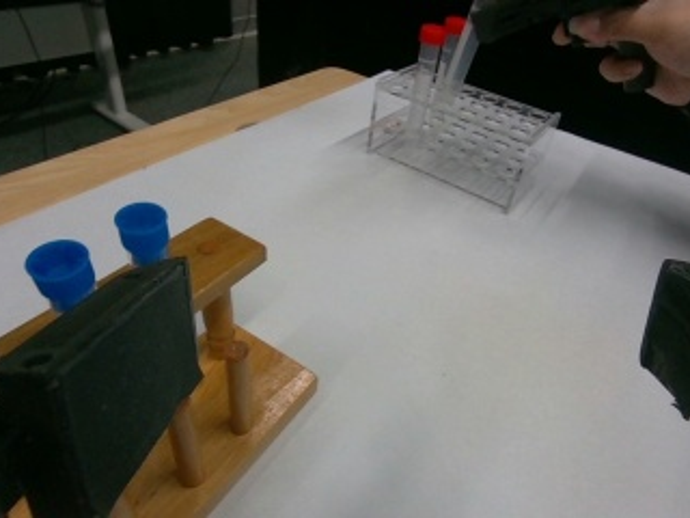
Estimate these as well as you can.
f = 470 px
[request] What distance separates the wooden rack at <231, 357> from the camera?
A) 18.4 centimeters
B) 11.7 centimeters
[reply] A
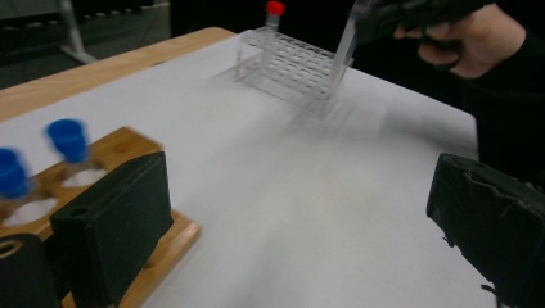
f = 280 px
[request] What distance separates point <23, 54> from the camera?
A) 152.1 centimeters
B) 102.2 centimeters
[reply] A
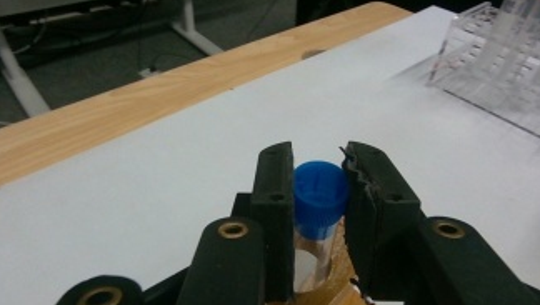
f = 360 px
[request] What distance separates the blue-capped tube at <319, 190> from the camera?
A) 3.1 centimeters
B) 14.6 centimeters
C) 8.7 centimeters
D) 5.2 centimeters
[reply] C
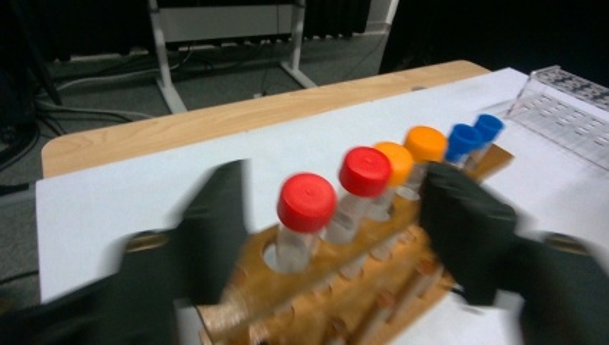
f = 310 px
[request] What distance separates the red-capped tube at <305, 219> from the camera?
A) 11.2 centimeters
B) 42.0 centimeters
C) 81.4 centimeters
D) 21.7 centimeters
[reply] A
